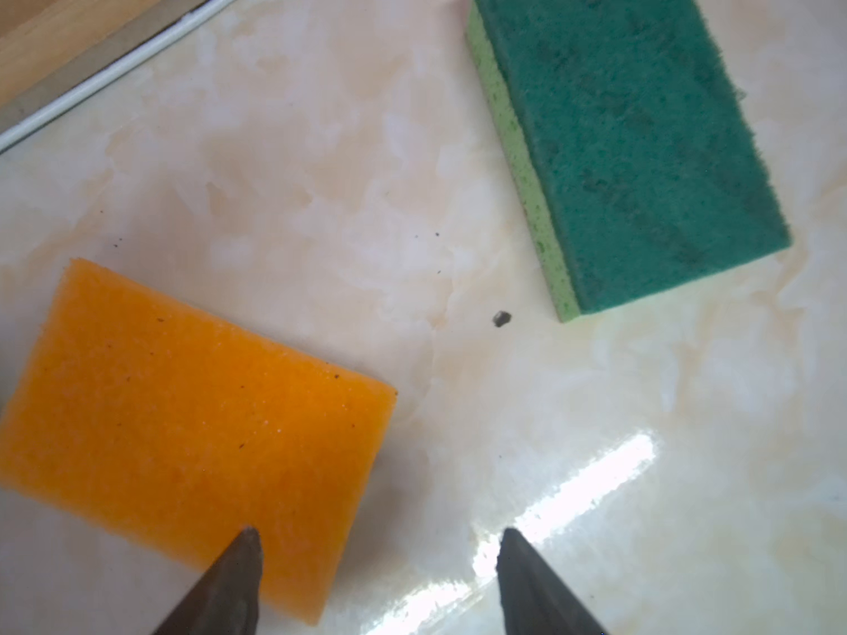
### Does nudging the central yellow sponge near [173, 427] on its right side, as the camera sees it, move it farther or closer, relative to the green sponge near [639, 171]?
farther

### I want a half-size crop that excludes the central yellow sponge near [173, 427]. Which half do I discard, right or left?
left

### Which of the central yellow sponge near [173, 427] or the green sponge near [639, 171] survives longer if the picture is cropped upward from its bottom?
the green sponge

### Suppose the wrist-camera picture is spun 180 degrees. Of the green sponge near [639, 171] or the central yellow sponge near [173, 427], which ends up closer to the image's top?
the central yellow sponge

